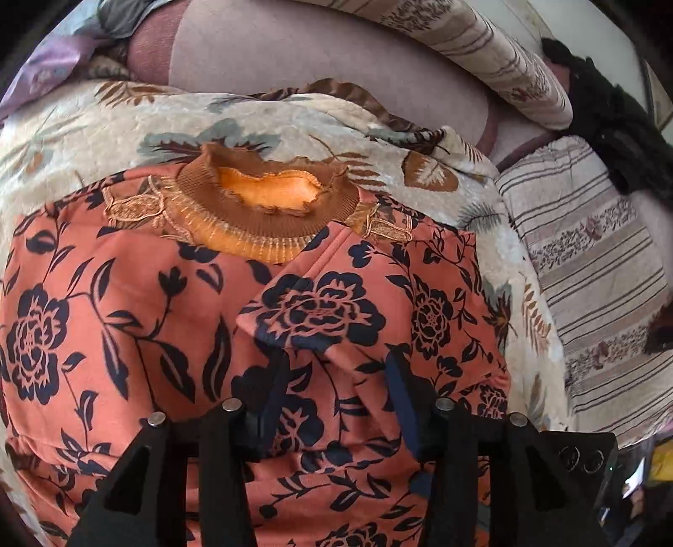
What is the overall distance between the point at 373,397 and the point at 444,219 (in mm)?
282

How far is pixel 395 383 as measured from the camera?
0.097m

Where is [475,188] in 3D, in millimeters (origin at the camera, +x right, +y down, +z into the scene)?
(277, -201, 432)

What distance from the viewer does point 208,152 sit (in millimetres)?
169

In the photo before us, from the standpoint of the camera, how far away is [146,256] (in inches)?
4.99

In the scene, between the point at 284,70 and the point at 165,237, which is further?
the point at 284,70

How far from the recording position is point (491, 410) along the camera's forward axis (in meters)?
0.206

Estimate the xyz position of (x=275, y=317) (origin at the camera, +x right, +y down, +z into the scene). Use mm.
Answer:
(-32, 15, 137)

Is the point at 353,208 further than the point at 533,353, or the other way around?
the point at 533,353

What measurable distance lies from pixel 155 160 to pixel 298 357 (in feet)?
0.701

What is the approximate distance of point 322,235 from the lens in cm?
18.4

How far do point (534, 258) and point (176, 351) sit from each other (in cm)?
60.4

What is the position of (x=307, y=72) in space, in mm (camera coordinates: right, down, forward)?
(-41, -316, 275)

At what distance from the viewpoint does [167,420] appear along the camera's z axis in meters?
0.064

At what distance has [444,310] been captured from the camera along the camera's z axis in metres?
0.227

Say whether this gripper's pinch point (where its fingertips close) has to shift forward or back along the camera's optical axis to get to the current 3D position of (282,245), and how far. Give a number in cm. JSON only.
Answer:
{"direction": "forward", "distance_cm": 5.7}

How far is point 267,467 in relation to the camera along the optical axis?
0.117 meters

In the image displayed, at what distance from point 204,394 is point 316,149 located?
26.7 cm

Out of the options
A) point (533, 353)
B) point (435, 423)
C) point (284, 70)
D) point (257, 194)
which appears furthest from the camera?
point (533, 353)

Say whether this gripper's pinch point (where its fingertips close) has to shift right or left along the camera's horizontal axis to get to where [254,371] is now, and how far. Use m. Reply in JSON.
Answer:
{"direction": "left", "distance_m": 0.044}

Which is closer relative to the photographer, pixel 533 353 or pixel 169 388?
pixel 169 388

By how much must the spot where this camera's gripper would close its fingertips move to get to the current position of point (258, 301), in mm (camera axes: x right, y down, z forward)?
(-45, -28, 16)

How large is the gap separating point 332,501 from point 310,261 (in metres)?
0.160

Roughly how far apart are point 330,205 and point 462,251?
0.164 metres

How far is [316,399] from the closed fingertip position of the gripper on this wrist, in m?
0.028

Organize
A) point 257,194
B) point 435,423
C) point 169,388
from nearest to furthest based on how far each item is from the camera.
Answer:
1. point 435,423
2. point 169,388
3. point 257,194

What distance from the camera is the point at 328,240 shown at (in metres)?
0.182
